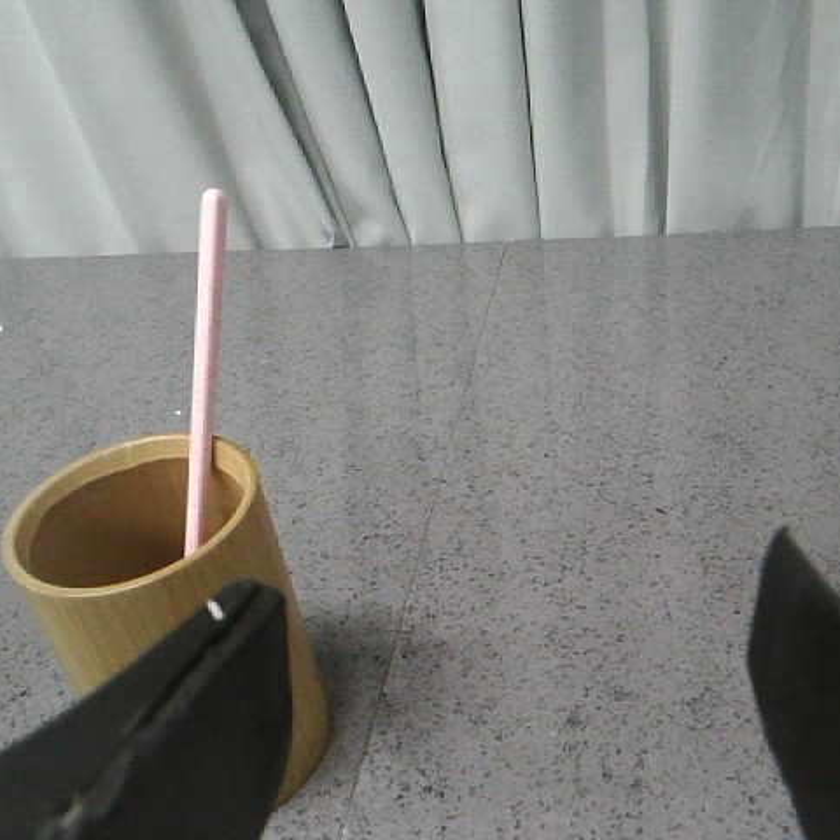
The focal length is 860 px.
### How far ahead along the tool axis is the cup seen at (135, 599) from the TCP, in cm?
12.4

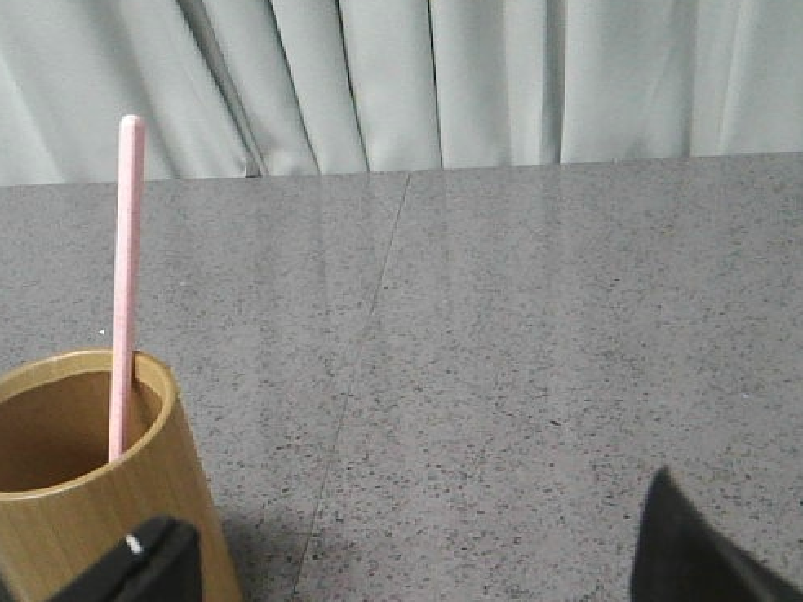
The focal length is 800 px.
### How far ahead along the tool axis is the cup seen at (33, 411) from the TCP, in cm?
18.9

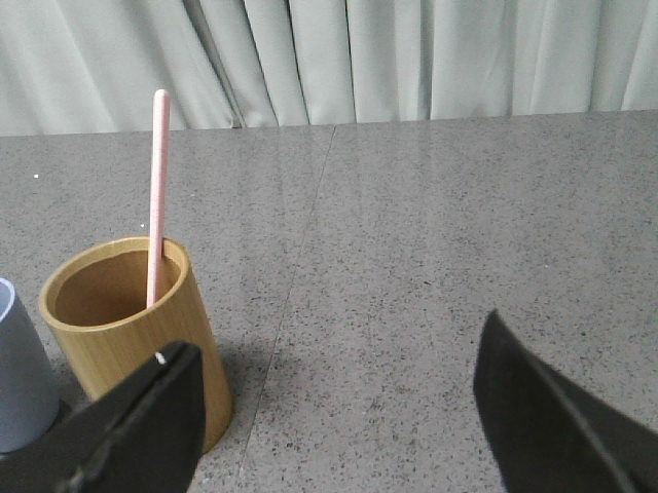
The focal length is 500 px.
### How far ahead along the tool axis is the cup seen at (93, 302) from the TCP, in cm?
18.4

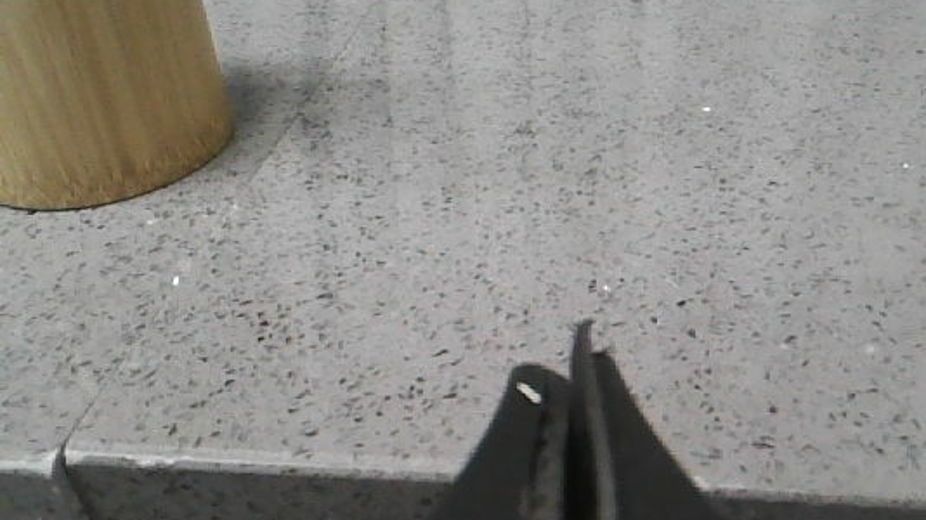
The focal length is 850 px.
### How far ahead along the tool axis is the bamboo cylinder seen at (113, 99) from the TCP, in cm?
14.5

